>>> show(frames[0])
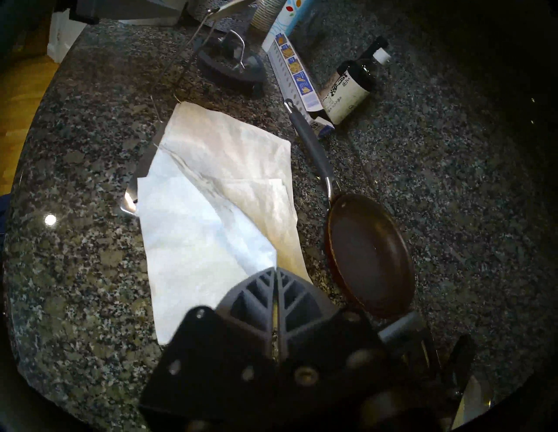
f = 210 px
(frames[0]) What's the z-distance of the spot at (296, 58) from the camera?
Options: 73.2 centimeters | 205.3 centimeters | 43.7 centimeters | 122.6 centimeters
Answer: 43.7 centimeters
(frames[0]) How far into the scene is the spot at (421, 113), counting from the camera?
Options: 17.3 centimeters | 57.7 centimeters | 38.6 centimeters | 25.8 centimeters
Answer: 38.6 centimeters
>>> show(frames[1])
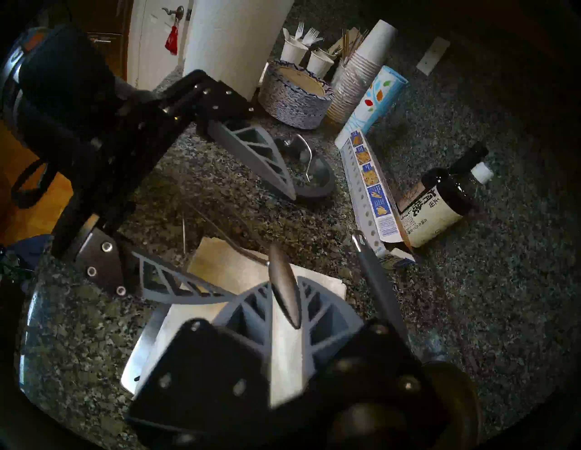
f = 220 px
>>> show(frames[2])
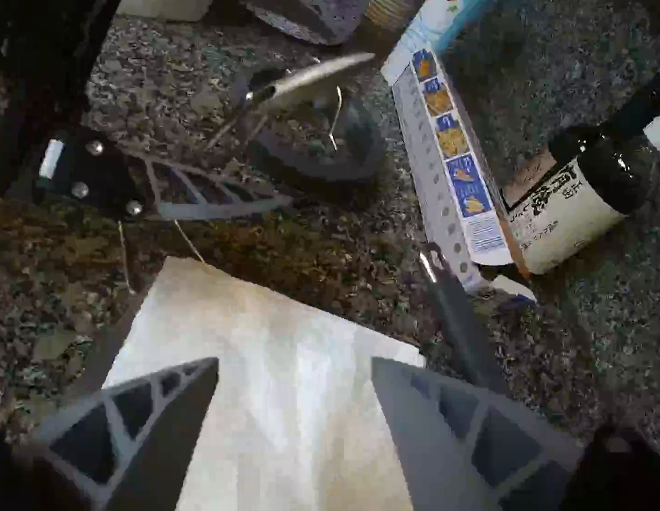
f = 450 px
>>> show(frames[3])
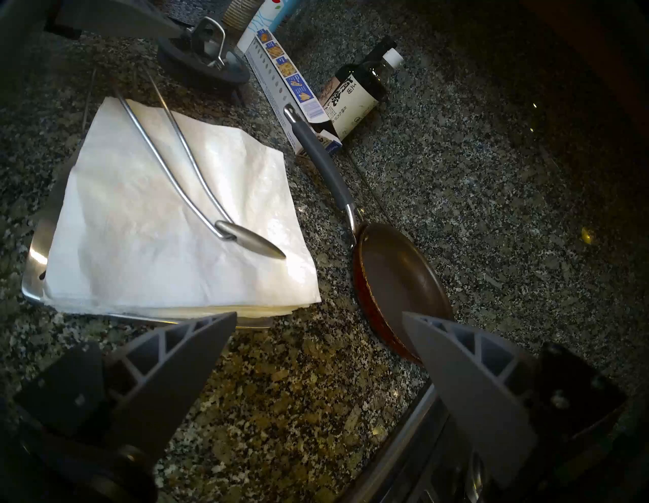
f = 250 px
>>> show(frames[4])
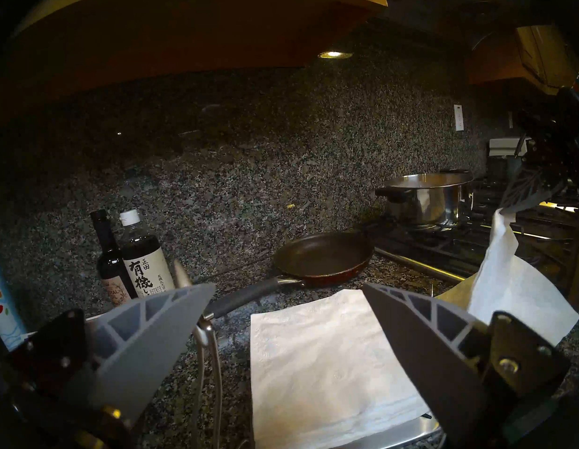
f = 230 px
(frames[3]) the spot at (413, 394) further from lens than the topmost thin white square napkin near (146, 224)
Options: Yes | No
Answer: Yes
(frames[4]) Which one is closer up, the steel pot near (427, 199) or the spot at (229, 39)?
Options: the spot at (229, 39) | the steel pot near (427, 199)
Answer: the spot at (229, 39)
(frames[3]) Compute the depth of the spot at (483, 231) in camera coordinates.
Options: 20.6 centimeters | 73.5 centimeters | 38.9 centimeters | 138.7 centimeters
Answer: 38.9 centimeters
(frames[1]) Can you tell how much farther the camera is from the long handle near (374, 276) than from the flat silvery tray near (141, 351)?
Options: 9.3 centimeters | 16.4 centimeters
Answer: 9.3 centimeters
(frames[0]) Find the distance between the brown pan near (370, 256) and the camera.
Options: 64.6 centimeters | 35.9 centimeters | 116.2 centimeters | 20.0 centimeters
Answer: 35.9 centimeters
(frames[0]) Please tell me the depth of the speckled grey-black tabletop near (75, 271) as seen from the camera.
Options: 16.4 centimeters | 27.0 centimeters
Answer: 16.4 centimeters
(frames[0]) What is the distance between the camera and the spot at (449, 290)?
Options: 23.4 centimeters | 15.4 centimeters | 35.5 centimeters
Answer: 35.5 centimeters
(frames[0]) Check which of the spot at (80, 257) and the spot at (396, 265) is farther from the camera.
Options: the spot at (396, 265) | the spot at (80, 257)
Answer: the spot at (396, 265)
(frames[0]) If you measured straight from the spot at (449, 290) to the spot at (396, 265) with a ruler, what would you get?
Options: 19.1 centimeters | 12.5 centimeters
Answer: 12.5 centimeters
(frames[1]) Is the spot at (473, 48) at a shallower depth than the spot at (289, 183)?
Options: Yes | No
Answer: No
